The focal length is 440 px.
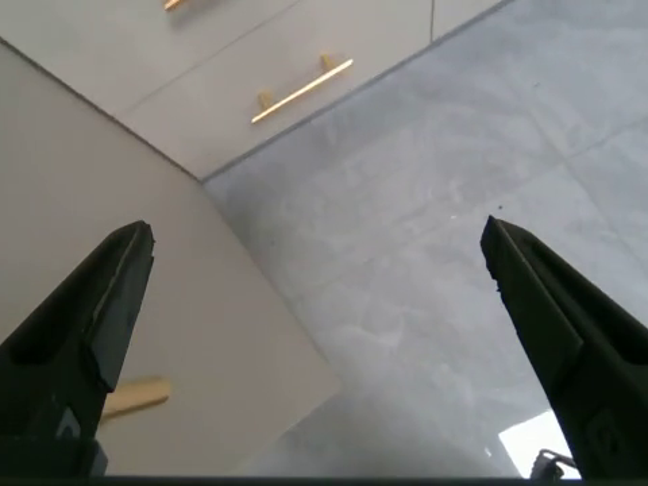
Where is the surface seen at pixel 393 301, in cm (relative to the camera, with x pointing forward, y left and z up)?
(70.4, -10.7, -9.3)

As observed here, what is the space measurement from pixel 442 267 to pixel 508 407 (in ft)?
0.715

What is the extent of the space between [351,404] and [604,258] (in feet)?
1.388

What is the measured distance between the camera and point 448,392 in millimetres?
667

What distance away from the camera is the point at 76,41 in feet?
1.298

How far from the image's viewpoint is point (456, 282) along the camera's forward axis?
69.4 cm

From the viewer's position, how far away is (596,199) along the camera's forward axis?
2.252ft

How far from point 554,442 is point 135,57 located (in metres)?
0.727

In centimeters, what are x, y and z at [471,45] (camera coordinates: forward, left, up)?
(77.3, -25.1, 34.0)

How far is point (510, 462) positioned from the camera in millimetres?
636

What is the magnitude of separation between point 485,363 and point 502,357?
0.087ft

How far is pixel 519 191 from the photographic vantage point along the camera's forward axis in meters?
0.708

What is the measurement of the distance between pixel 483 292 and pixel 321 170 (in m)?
0.333

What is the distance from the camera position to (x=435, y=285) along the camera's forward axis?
699 millimetres

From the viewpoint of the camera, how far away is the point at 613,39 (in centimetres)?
73.0

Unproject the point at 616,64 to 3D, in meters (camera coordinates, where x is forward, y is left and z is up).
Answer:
(0.721, -0.454, 0.280)

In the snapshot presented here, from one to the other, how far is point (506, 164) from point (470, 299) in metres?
0.224

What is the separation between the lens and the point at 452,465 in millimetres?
642
